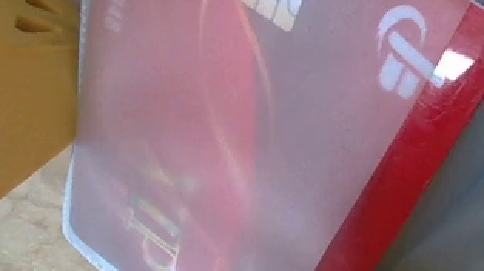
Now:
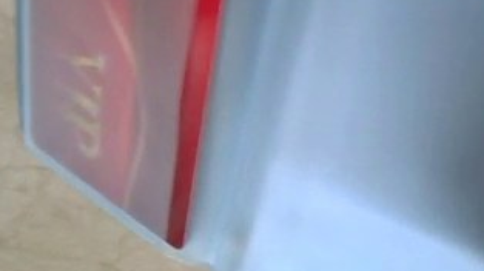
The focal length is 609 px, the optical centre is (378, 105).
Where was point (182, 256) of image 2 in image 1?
out of view
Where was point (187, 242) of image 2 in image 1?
out of view
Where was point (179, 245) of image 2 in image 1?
out of view
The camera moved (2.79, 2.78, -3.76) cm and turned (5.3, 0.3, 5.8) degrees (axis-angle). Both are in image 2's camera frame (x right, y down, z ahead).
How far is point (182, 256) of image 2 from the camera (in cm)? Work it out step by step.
Same point in image 1: out of view, so can't triangulate
Estimated depth ≈ 15.2 cm
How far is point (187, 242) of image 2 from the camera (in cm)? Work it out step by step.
Same point in image 1: out of view, so can't triangulate
Estimated depth ≈ 14.4 cm
